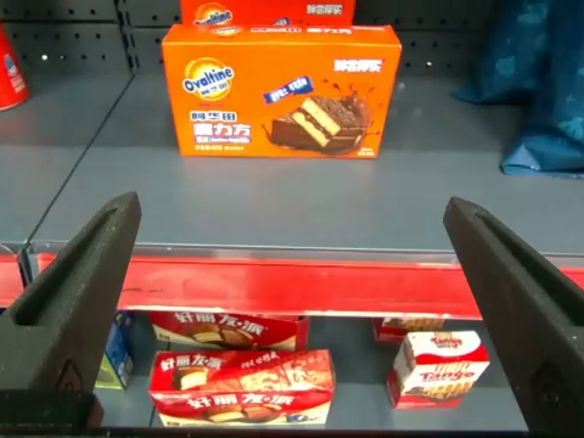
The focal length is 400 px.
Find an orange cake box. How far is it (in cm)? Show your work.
Position in the image: (281, 90)
Endpoints: (169, 90), (392, 92)
Size in pixels = sqrt((392 - 169)^2 + (92 - 90)^2) = 223 px
Actual size: about 18.7 cm
Distance from the camera = focal length * actual size / size in pixels = 400 * 18.7 / 223 = 33.5 cm
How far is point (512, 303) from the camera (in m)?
0.09
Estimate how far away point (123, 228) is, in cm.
10.7
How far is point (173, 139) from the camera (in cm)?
38.6
